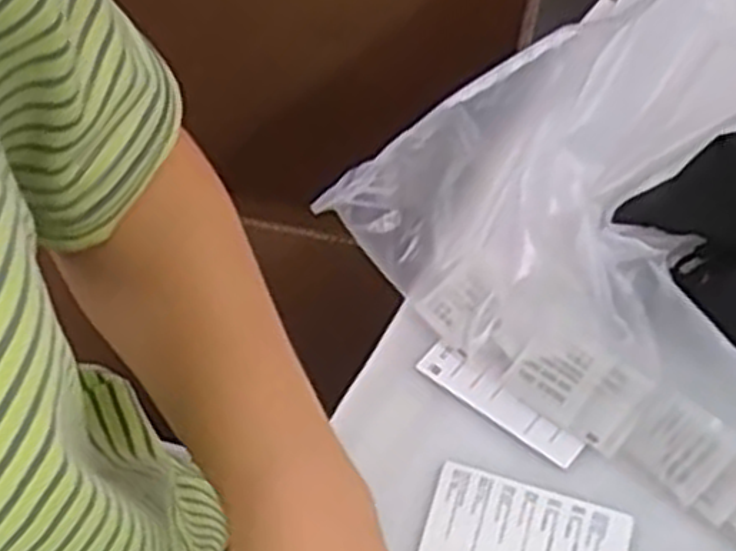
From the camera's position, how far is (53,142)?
1.035 feet

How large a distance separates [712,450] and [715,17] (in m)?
0.259

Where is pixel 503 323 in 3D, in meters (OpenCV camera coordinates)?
(0.067, 0.025, 0.511)

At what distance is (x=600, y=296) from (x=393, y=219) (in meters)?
0.116

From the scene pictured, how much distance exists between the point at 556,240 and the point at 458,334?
70mm

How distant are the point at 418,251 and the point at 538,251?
63 millimetres

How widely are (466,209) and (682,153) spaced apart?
10.8 centimetres

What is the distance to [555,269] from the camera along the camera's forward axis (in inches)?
19.12

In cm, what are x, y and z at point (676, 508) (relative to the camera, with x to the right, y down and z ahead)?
(14.2, 10.9, 47.0)

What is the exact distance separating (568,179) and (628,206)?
0.115 feet

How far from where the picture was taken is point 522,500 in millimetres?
471

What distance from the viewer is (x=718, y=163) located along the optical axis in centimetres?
47.5

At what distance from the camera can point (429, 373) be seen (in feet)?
1.678

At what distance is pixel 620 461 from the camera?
0.484 meters

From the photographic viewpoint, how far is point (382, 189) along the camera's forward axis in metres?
0.538

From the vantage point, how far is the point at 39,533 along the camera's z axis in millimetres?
226

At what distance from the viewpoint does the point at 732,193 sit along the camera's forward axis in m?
0.476

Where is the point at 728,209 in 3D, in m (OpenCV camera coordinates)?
(0.163, -0.029, 0.480)
